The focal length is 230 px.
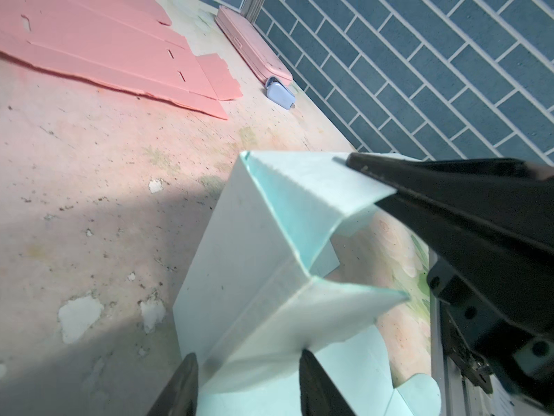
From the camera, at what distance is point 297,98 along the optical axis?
56.7cm

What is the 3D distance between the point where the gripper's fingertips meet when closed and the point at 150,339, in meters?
0.064

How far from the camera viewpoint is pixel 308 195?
0.217ft

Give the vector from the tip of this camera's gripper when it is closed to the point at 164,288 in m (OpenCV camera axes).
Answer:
(-0.058, -0.010, 0.048)

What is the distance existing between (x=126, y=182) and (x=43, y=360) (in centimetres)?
11.2

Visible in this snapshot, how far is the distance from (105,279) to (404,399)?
25.8cm

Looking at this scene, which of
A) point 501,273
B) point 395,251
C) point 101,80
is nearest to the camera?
point 501,273

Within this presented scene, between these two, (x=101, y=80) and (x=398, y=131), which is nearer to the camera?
(x=101, y=80)

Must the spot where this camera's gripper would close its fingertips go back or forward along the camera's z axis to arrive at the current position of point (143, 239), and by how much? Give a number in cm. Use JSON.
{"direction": "forward", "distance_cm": 5.8}

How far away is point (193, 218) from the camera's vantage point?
0.598 feet

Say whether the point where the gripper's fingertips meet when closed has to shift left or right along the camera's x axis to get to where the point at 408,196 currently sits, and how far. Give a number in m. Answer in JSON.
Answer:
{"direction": "right", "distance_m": 0.063}

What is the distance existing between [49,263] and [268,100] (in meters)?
0.410

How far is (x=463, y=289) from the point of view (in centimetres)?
13.4

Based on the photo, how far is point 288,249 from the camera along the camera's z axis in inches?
2.38

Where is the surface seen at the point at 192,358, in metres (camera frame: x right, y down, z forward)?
(-0.032, 0.053, 0.081)

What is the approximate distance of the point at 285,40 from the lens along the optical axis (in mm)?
703

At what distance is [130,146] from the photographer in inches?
7.28

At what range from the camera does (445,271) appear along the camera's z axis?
0.463ft

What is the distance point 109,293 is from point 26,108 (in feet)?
0.460

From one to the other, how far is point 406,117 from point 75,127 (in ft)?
2.186

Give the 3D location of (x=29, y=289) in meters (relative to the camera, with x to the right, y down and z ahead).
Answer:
(-0.121, 0.036, 0.096)

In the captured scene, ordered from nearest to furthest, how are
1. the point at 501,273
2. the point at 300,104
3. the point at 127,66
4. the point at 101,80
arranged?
the point at 501,273, the point at 101,80, the point at 127,66, the point at 300,104

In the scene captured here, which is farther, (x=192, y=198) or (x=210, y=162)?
(x=210, y=162)

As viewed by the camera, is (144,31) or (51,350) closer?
(51,350)

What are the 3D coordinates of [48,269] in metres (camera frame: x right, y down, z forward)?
(-0.119, 0.030, 0.105)

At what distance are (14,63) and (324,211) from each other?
0.256 metres

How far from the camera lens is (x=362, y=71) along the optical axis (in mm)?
640
